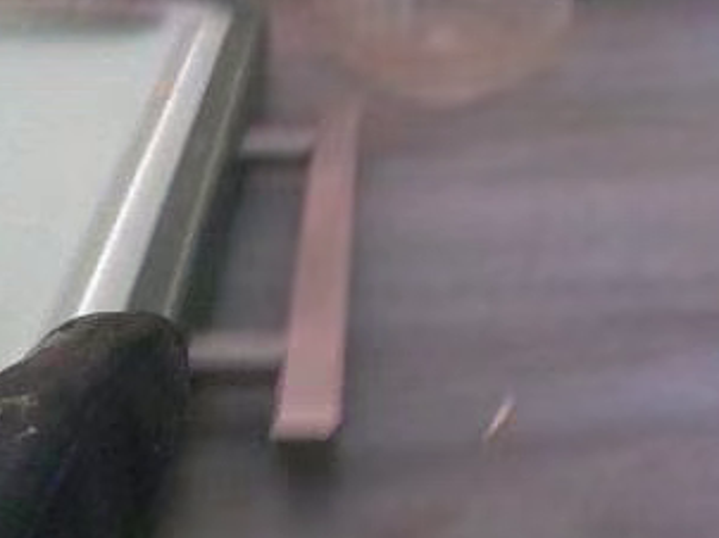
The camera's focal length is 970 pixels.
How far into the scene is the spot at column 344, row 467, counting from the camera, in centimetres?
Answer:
17.0 cm
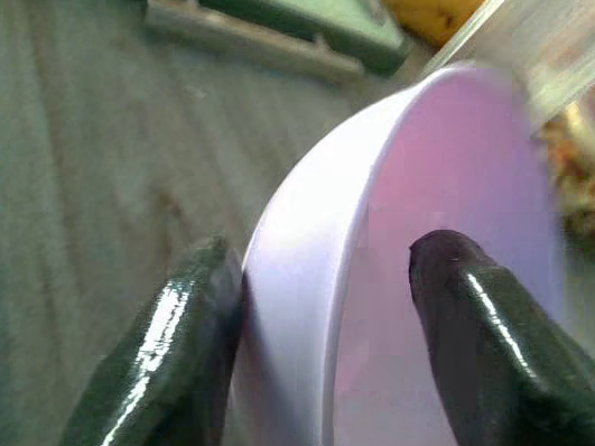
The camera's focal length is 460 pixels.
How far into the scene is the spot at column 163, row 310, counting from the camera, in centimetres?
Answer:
7.0 cm
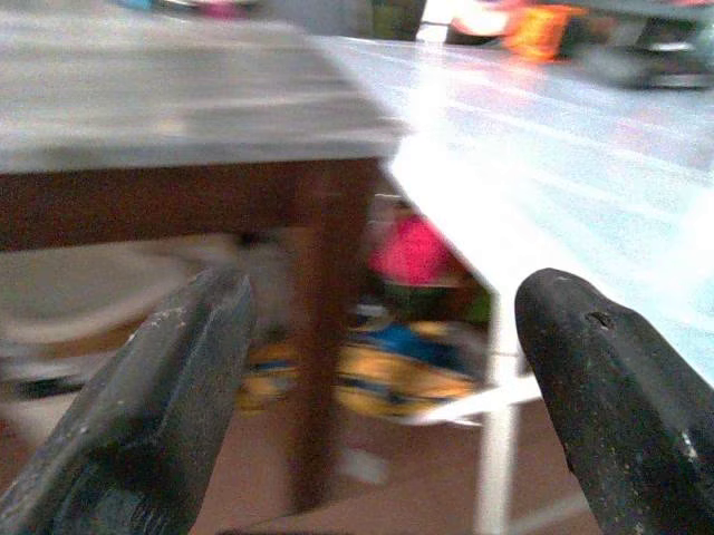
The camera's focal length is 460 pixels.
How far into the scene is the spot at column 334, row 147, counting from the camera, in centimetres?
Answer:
31.8 cm
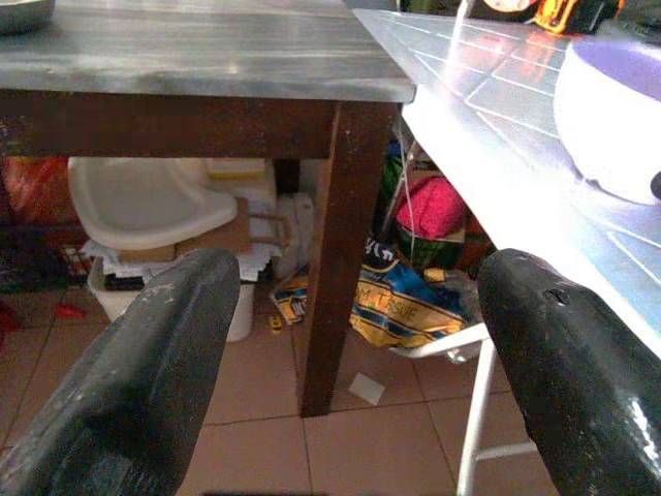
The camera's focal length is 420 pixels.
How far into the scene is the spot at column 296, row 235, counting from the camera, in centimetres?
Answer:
96.2 cm
